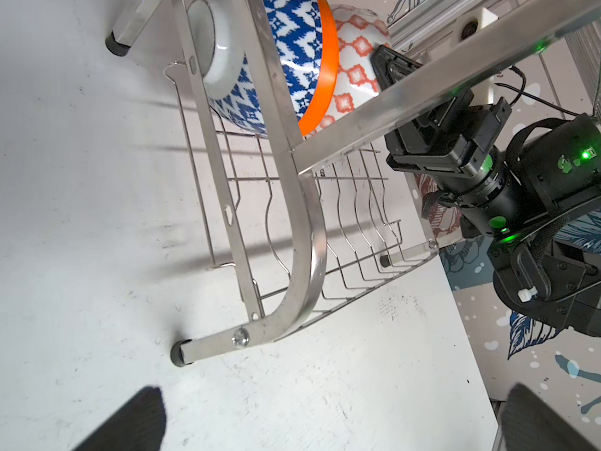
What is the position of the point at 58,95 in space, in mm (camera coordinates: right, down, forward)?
(-161, -82, 245)

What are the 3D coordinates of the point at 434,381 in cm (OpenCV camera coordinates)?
(19.6, 21.0, 50.5)

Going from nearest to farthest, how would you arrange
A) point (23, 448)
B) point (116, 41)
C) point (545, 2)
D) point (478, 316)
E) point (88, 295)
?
point (545, 2), point (23, 448), point (88, 295), point (116, 41), point (478, 316)

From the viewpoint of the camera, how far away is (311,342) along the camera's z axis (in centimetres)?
35.1

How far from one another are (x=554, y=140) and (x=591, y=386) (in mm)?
535

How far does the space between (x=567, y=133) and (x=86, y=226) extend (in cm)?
36.9

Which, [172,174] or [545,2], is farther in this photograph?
[172,174]

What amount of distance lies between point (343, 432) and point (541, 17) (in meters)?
0.353

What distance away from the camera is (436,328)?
556 millimetres

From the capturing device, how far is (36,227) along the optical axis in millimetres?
218

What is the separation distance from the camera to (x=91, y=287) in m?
0.230

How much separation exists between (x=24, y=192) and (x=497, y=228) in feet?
1.172

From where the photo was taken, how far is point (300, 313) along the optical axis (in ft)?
0.561

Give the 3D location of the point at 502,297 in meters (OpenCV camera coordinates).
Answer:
(0.186, 0.061, 0.310)

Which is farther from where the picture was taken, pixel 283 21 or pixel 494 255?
pixel 494 255

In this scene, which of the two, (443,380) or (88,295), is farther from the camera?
(443,380)

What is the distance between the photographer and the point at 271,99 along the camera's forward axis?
16.8 cm

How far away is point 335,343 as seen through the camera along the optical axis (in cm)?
37.6

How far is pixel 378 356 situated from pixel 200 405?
9.23 inches

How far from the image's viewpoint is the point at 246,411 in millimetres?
282

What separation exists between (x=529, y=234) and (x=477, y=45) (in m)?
0.245

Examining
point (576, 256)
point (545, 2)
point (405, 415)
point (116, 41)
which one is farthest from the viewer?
point (405, 415)

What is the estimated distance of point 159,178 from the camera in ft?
0.919
